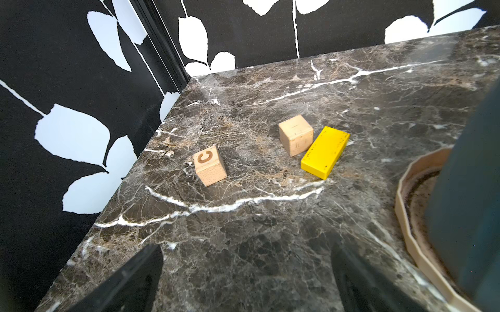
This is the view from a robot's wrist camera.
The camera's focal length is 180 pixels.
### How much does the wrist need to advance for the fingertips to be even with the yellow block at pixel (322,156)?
3.9 in.

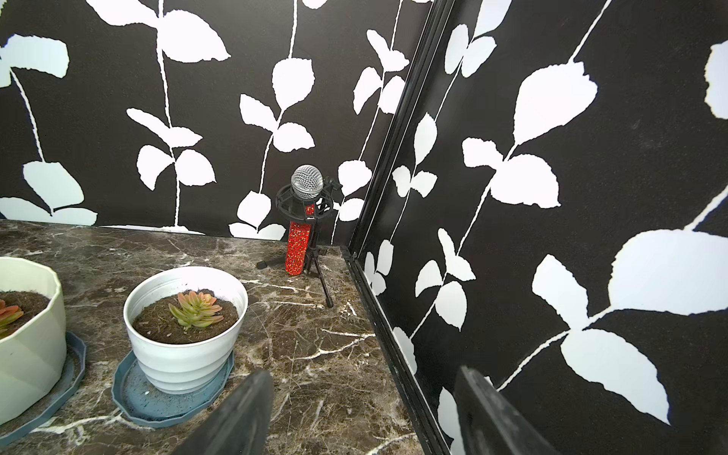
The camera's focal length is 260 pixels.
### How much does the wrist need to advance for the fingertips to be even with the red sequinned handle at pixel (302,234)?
14.4 in.

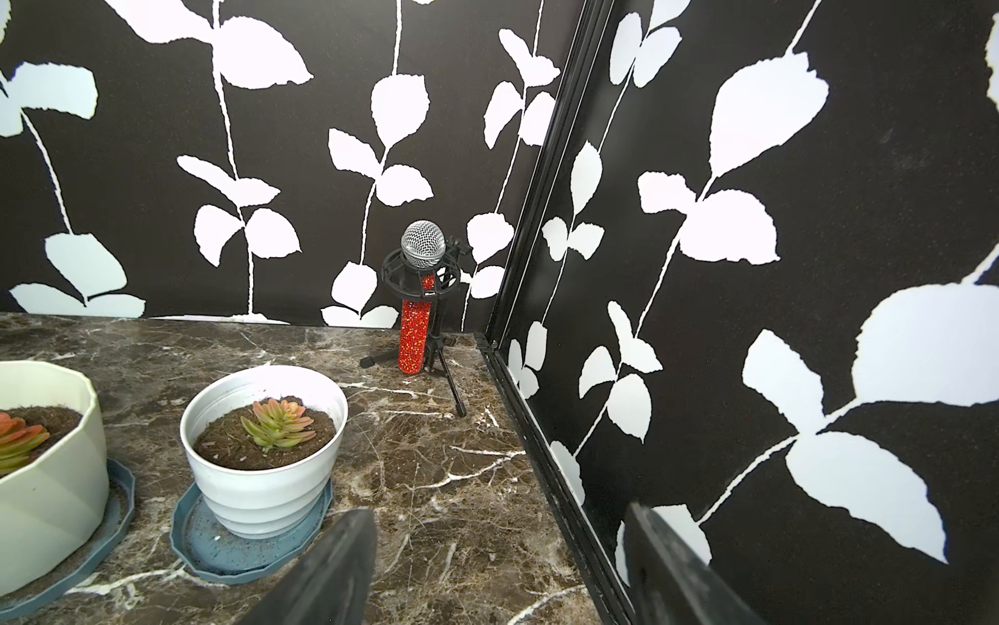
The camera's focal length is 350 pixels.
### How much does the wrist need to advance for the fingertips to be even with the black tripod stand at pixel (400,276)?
13.4 in.

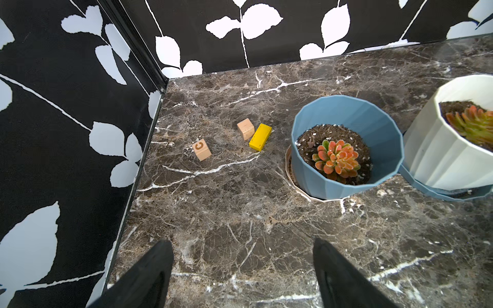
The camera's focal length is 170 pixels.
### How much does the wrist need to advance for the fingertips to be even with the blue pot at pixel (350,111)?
8.2 in.

